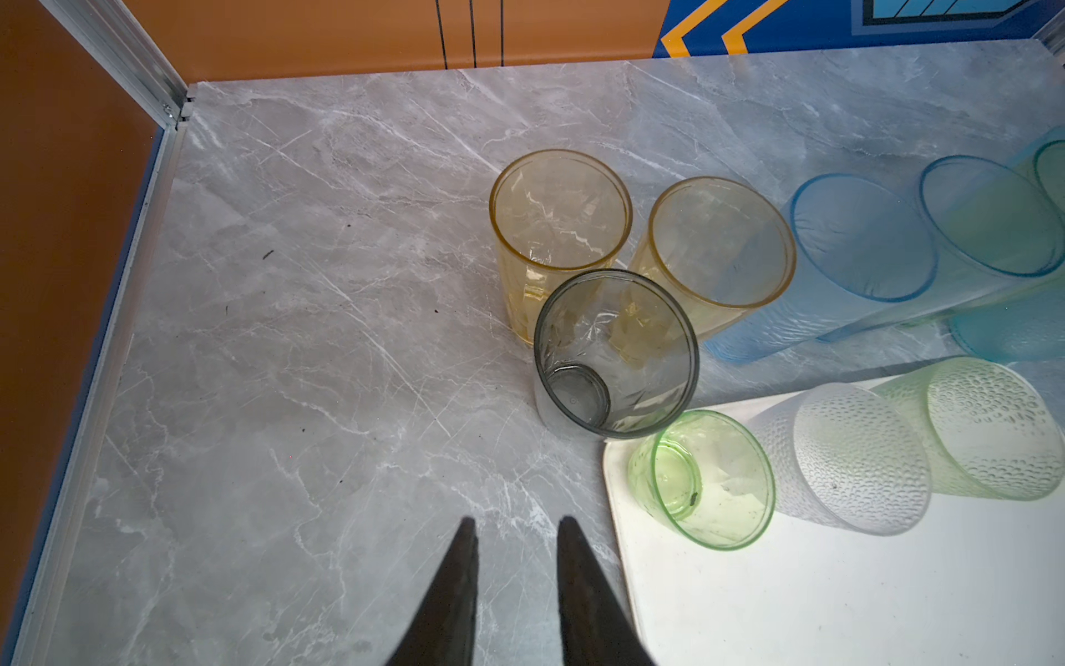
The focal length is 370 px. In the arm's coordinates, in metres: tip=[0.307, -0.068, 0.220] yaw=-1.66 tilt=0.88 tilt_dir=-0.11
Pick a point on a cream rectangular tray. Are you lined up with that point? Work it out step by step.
Cream rectangular tray: at (948, 593)
Going straight down, the gripper lands at: (506, 517)
Offset right in the image ≈ 0.324 m
Offset up in the image ≈ -0.048 m
Image right, in the arm's axes = (cos(yaw), sin(yaw)) = (cos(-1.66), sin(-1.66)) = (-0.089, -0.996)
Image up, in the arm's axes = (-sin(yaw), cos(yaw)) = (0.996, -0.089)
Move = offset right × image right + offset up × image up = 0.324 × (-0.089, -0.996) + (-0.048) × (0.996, -0.089) = (-0.077, -0.318) m
Target = tip + move = (0.307, -0.068) + (-0.077, -0.318) = (0.230, -0.386) m
Distance to move = √((-0.077)² + (-0.318)²) = 0.327 m
Lined up (within 0.02 m)? 0.327 ≥ 0.02, so no
